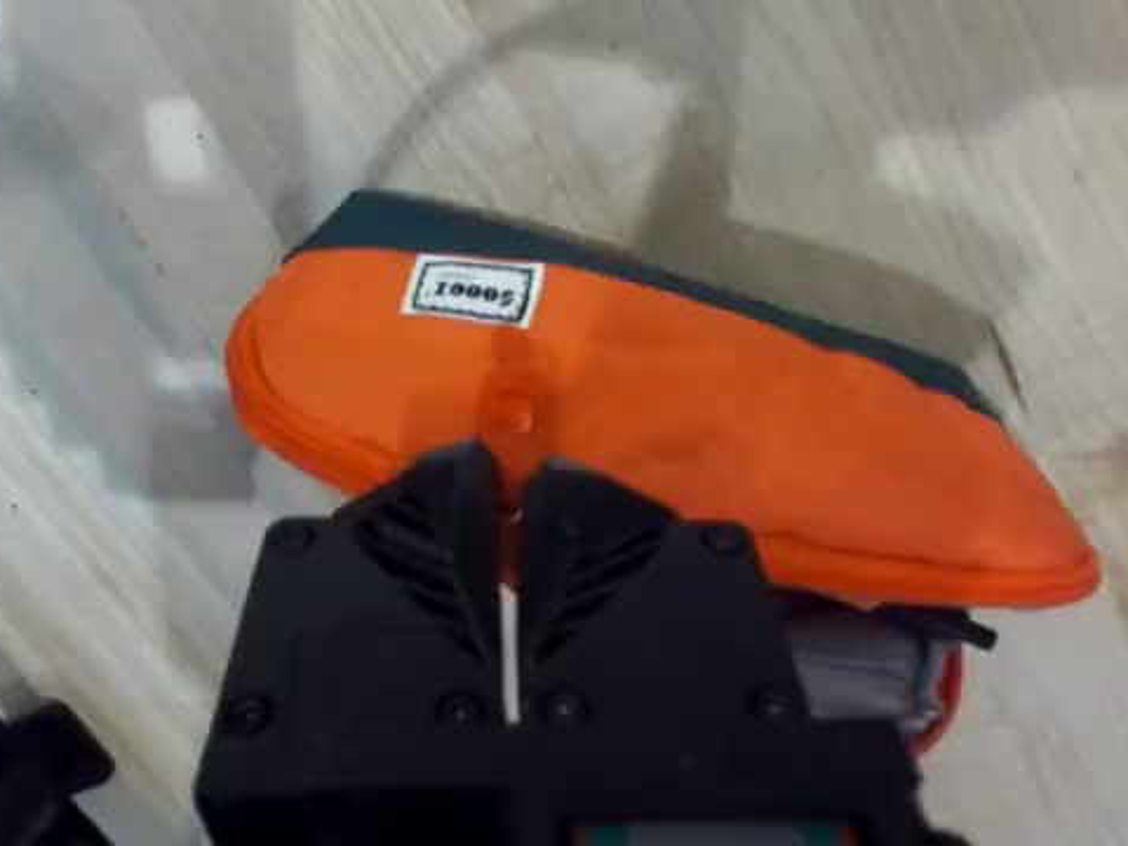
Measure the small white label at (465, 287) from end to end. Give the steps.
Real size ≈ 3.5 cm
Endpoints: (410, 281), (536, 296)
Size in the image = √((536 − 410)² + (296 − 281)²) = 127 px
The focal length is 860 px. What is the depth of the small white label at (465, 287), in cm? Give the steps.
Distance = focal length × real size / size in the image = 860 × 3.5 / 127 = 23.7 cm
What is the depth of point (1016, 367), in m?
0.259
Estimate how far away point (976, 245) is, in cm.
24.8
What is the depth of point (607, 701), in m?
0.109
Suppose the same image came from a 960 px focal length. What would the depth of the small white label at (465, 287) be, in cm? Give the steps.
Distance = focal length × real size / size in the image = 960 × 3.5 / 127 = 26.5 cm
